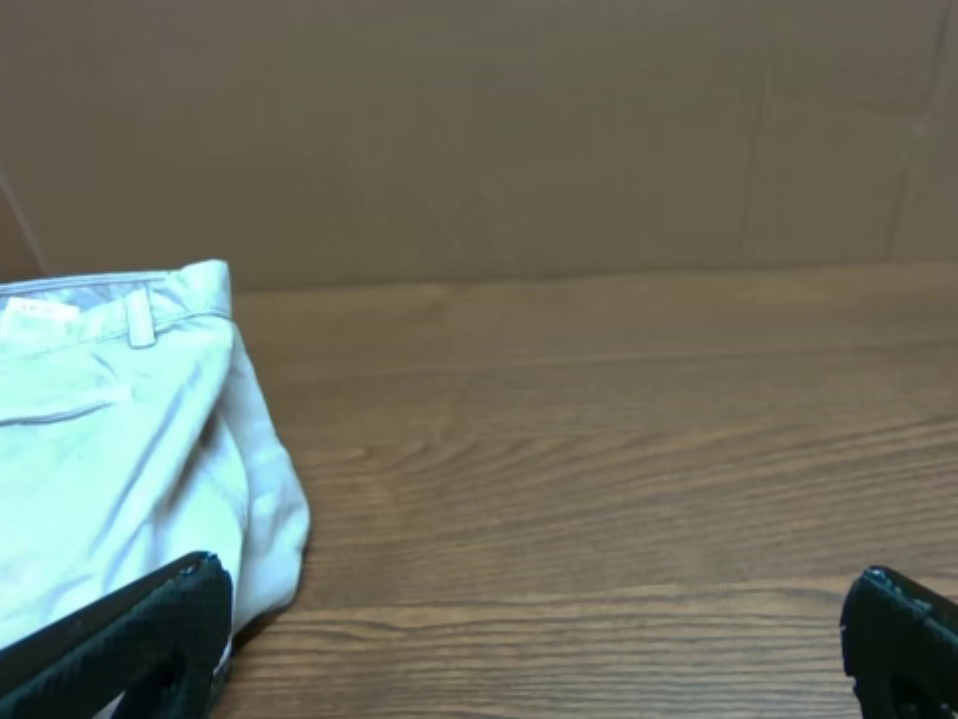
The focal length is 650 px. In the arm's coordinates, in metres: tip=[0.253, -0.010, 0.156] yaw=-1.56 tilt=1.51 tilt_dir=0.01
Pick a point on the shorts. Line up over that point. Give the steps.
Shorts: pixel (62, 462)
Going straight down, the gripper lands: below the picture
Offset right in the picture ≈ -0.203 m
Offset up in the picture ≈ 0.148 m
Picture right, in the arm's axes = (cos(yaw), sin(yaw)) = (cos(-1.56), sin(-1.56)) = (0.011, -1.000)
Picture up, in the arm's axes = (-sin(yaw), cos(yaw)) = (1.000, 0.011)
Move = offset right × picture right + offset up × picture up = -0.203 × (0.011, -1.000) + 0.148 × (1.000, 0.011) = (0.146, 0.205) m
Target = tip + move = (0.253, -0.010) + (0.146, 0.205) = (0.399, 0.195) m
Length of the move = √(0.146² + 0.205²) = 0.252 m
Lined up already (within 0.02 m)? 0.252 ≥ 0.02, so no
